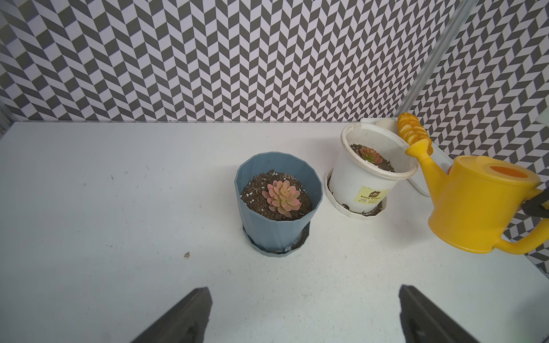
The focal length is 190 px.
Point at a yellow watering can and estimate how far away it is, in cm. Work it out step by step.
Location: (479, 195)
Endpoints: (461, 249), (488, 157)
Apparent span = sqrt((488 - 461)^2 + (249 - 157)^2) = 96 px
Real span: about 14.3 cm
Distance from the camera = focal length * real span / apparent span = 190 * 14.3 / 96 = 28.3 cm
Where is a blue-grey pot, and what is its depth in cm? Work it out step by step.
Location: (273, 235)
Endpoints: (238, 206), (322, 194)
Apparent span = sqrt((322 - 238)^2 + (206 - 194)^2) = 85 px
Real span: about 13.8 cm
Distance from the camera = focal length * real span / apparent span = 190 * 13.8 / 85 = 30.8 cm
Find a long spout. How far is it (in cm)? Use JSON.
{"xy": [435, 175], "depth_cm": 34.3}
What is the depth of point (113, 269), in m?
0.296
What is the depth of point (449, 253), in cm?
44.3
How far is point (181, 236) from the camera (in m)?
0.346
